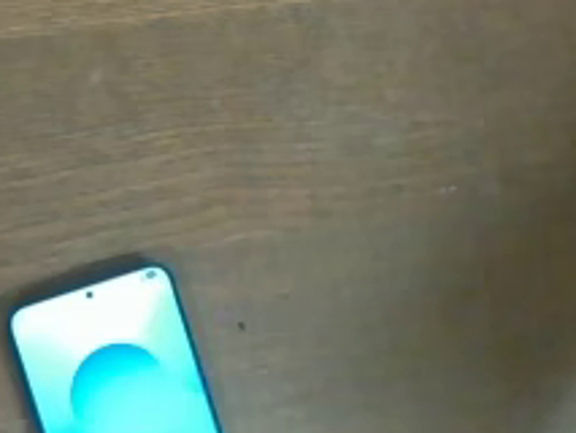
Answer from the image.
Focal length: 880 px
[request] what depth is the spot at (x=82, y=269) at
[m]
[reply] Somewhere near 0.377 metres.
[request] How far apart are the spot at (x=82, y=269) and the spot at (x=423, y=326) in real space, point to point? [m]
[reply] 0.170 metres
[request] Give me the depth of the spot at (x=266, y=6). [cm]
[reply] Looks like 43.1 centimetres.
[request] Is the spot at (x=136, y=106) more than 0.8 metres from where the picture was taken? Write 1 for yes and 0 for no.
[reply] 0
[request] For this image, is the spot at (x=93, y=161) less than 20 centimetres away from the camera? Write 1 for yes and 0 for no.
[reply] 0
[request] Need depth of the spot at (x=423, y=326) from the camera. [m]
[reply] Roughly 0.441 metres.
